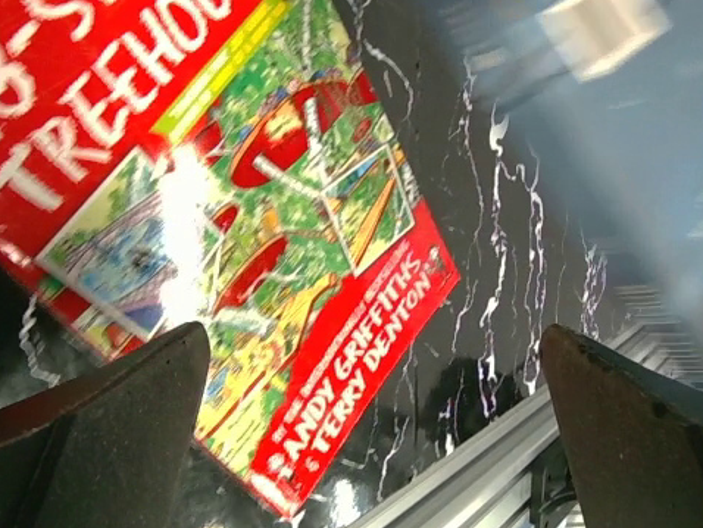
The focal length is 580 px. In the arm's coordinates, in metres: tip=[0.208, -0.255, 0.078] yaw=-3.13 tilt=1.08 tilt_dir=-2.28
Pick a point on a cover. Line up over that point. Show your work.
Cover: pixel (150, 121)
Where the gripper would land: (244, 310)
Error right in the picture ~ -0.030 m
Error up in the picture ~ 0.056 m
Picture right, in the arm's axes = (cos(yaw), sin(yaw)) = (cos(-3.13), sin(-3.13)) = (-1.000, -0.012)
Picture up, in the arm's axes = (-sin(yaw), cos(yaw)) = (0.012, -1.000)
Move = error right * picture right + error up * picture up = -0.030 * (-1.000, -0.012) + 0.056 * (0.012, -1.000) = (0.031, -0.056) m
Goal = tip + move = (0.208, -0.255) + (0.031, -0.056) = (0.239, -0.311) m
Distance to move = sqrt(0.031**2 + (-0.056)**2) = 0.064 m
Lined up already (within 0.02 m)? 0.064 >= 0.02, so no
